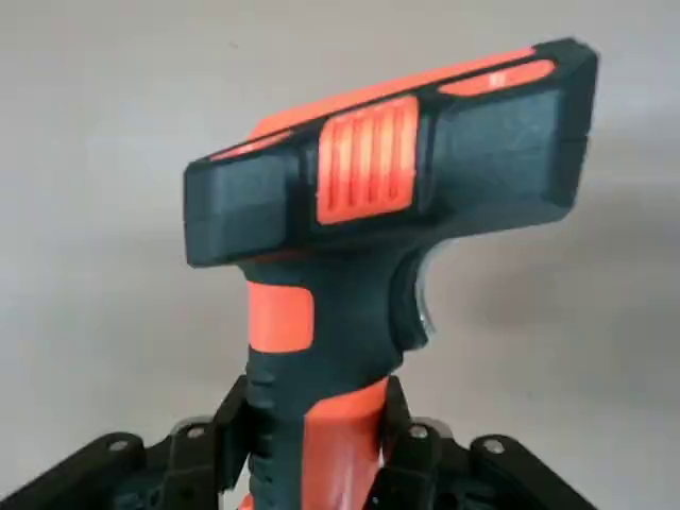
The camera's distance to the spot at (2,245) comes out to 49.0 centimetres.
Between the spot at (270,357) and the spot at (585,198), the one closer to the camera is the spot at (270,357).
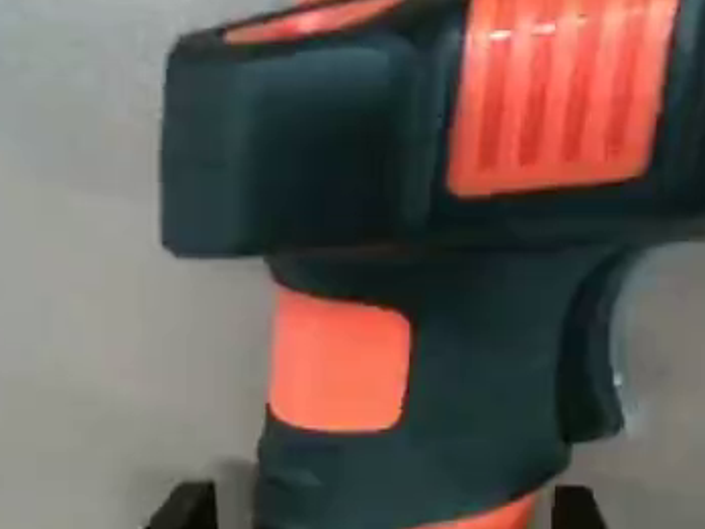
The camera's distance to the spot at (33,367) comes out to 16.6 centimetres.
